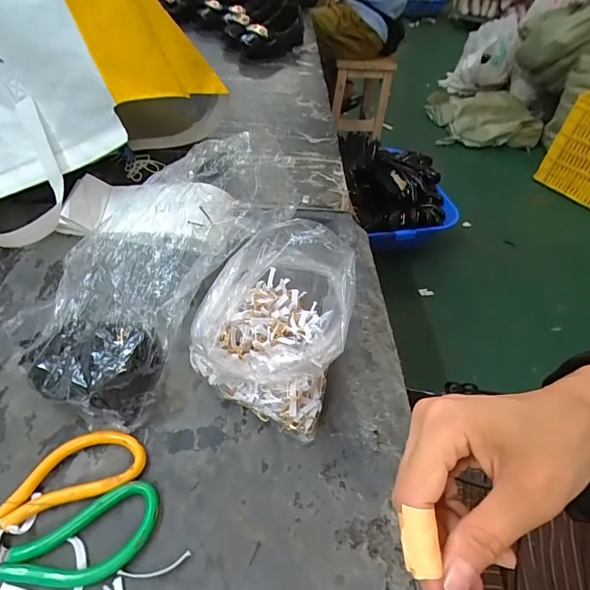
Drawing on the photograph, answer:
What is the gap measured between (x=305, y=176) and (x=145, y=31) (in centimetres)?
26.3

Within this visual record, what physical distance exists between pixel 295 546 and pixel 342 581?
4.0 cm

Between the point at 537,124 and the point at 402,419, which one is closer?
the point at 402,419

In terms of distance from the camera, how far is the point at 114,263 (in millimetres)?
341

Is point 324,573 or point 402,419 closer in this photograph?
point 324,573

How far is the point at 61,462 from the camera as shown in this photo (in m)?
0.326

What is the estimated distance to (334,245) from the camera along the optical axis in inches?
14.11

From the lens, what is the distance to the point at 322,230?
350mm

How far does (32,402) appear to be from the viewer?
0.355m

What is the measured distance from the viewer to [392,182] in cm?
154.8

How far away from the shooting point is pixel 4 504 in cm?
29.4

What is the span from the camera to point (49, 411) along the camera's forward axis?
352 millimetres

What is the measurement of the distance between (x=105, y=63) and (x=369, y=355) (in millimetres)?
420

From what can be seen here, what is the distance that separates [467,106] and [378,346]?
2.353m

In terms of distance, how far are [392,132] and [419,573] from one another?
2389 millimetres

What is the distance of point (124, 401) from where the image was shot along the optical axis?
1.108 feet

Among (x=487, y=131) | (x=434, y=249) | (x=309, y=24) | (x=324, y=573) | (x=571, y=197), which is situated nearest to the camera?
(x=324, y=573)

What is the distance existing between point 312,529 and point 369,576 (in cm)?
4.9

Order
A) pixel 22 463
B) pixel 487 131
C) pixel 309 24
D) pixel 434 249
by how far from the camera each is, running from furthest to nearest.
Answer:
pixel 487 131, pixel 434 249, pixel 309 24, pixel 22 463

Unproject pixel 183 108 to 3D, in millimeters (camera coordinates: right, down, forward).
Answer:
(-173, -288, 621)

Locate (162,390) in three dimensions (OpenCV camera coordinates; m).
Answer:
(-0.122, 0.088, 0.370)

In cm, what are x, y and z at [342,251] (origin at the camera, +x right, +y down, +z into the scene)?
(4.3, -4.0, 36.2)
